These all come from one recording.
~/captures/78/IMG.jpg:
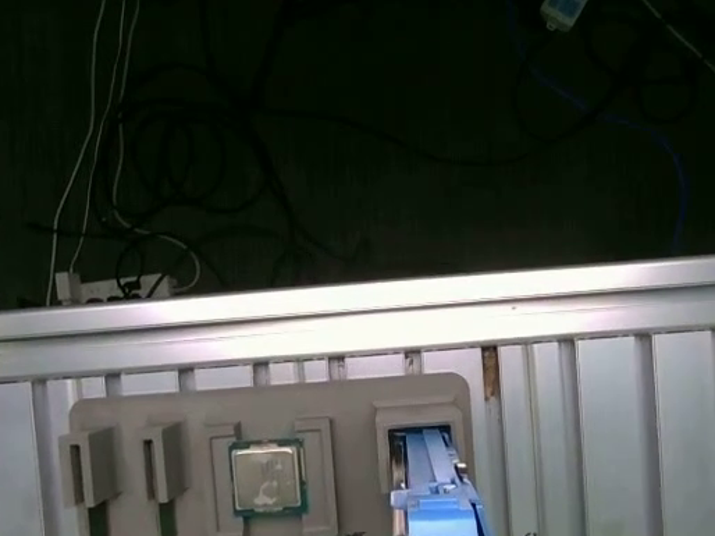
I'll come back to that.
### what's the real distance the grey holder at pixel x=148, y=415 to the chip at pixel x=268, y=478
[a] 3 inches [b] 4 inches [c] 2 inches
a

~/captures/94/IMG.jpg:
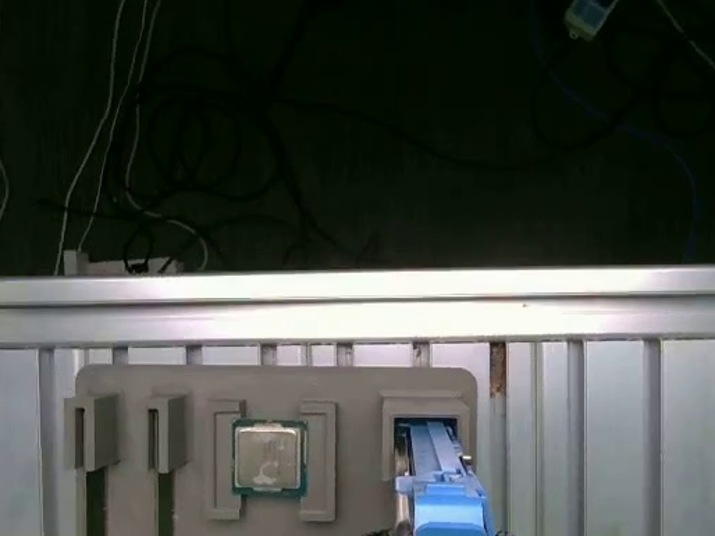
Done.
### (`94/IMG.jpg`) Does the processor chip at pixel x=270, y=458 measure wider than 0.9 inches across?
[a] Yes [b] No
a

